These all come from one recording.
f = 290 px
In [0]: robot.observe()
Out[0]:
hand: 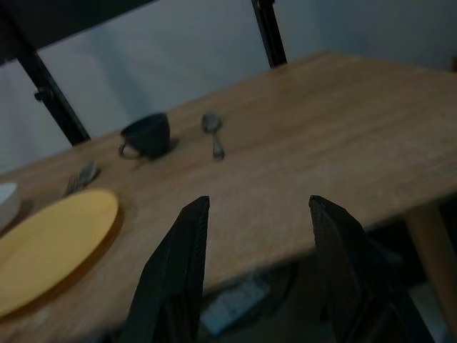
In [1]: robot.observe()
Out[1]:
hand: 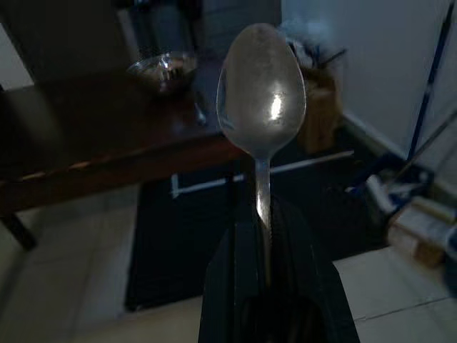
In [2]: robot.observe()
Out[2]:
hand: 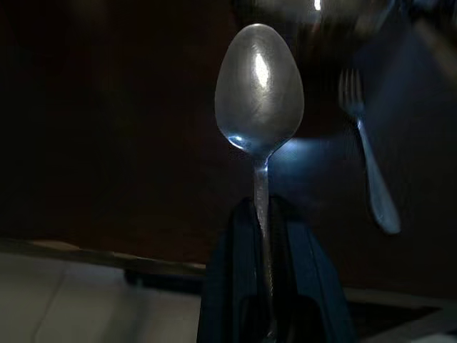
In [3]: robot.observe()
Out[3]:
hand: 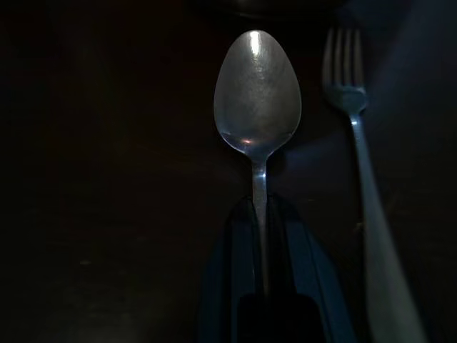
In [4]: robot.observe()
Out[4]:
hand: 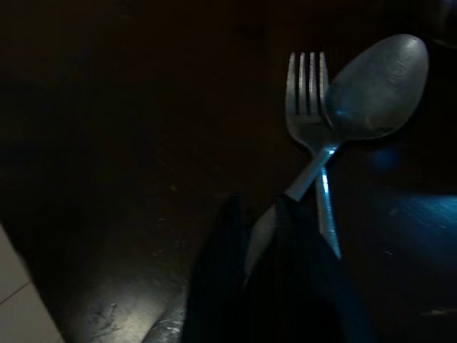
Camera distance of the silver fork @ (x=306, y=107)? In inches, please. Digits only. 5.1
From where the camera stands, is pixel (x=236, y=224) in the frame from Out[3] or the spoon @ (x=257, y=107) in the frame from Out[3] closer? pixel (x=236, y=224) in the frame from Out[3]
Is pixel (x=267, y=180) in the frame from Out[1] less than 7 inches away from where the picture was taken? yes
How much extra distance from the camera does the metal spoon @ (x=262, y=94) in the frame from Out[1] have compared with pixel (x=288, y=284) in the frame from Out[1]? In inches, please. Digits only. 1.8
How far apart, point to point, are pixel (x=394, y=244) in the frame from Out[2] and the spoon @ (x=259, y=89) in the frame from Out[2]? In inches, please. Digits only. 5.2
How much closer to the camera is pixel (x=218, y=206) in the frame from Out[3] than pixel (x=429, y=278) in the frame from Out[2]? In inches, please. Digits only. 2.0
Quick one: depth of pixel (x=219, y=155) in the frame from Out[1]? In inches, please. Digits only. 20.2
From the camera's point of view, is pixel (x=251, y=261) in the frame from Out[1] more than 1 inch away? yes
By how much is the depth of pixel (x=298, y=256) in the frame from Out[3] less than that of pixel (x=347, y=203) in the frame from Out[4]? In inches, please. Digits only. 1.5
